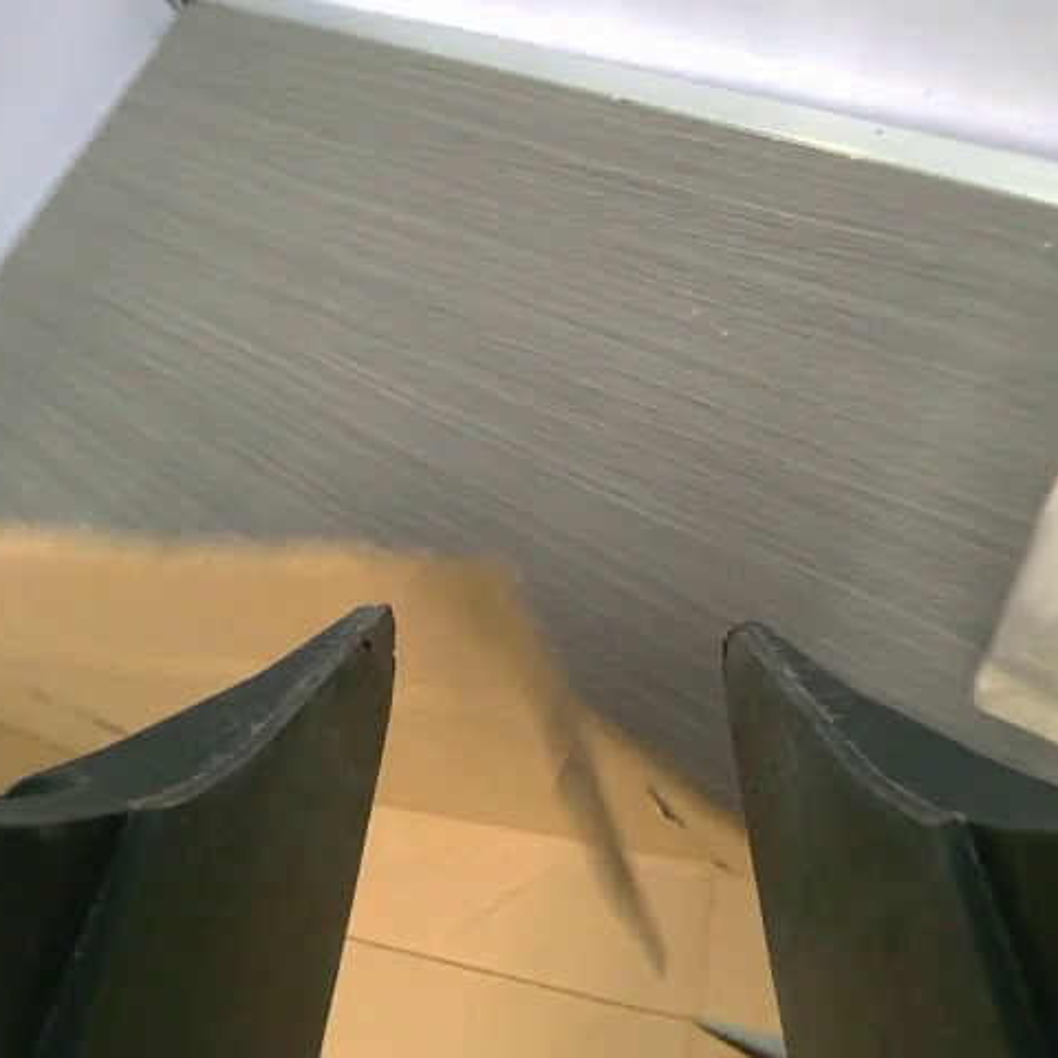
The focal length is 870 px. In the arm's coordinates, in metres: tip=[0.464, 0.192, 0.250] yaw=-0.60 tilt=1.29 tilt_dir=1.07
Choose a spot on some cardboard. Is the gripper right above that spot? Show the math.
Cardboard: pixel (439, 981)
Going straight down, the gripper lands at: (747, 779)
Offset right in the image ≈ -0.136 m
Offset up in the image ≈ -0.078 m
Image right, in the arm's axes = (cos(yaw), sin(yaw)) = (cos(-0.60), sin(-0.60)) = (0.825, -0.565)
Image up, in the arm's axes = (-sin(yaw), cos(yaw)) = (0.565, 0.825)
Move = offset right × image right + offset up × image up = -0.136 × (0.825, -0.565) + (-0.078) × (0.565, 0.825) = (-0.156, 0.012) m
Goal = tip + move = (0.464, 0.192) + (-0.156, 0.012) = (0.308, 0.204) m
Distance to move = √((-0.156)² + 0.012²) = 0.156 m
Lined up (within 0.02 m)? 0.156 ≥ 0.02, so no
